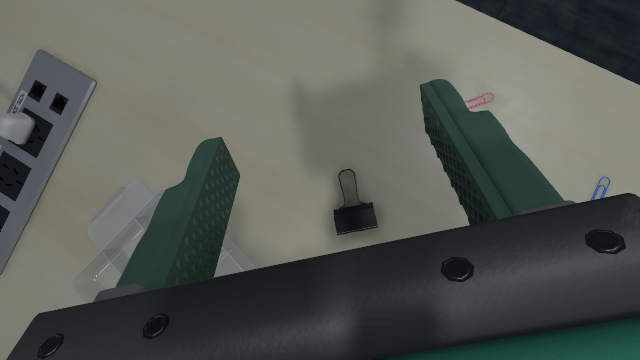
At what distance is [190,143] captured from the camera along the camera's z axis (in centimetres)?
34.0

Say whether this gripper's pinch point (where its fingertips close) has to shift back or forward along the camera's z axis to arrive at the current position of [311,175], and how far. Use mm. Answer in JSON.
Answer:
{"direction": "forward", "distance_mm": 172}

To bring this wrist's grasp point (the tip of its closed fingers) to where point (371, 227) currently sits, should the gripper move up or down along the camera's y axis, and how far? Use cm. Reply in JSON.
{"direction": "down", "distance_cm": 5.5}

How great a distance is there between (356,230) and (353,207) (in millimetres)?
20

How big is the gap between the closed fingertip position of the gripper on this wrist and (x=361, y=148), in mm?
169

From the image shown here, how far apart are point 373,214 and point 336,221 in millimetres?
29

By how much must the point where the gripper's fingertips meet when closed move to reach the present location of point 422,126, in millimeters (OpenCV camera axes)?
(81, -24, 159)

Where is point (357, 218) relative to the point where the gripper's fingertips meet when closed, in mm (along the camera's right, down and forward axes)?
(28, 49, 150)

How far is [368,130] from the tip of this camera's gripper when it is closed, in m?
0.171

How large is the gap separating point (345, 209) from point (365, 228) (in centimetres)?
2.3

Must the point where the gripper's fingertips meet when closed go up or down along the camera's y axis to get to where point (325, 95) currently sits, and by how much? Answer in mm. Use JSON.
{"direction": "up", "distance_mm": 52}

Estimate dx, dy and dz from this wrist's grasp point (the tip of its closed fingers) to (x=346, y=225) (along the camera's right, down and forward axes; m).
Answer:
(0.019, 0.054, 0.151)

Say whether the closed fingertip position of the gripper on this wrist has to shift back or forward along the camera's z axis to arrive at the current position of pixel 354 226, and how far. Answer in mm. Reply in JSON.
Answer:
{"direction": "forward", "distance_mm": 150}

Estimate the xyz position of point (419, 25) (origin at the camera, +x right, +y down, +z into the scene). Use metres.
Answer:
(0.080, -0.125, 0.312)

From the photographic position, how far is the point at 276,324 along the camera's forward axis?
5.9cm

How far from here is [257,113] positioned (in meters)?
0.331

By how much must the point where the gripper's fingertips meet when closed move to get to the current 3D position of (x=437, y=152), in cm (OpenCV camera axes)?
(3.9, 0.9, -2.0)

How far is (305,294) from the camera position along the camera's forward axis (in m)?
0.062

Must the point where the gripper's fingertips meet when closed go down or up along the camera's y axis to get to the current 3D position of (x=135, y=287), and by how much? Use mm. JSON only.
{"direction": "down", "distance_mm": 43}

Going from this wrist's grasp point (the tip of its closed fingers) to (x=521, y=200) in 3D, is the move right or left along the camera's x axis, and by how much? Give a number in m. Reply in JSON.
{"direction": "right", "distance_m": 0.041}
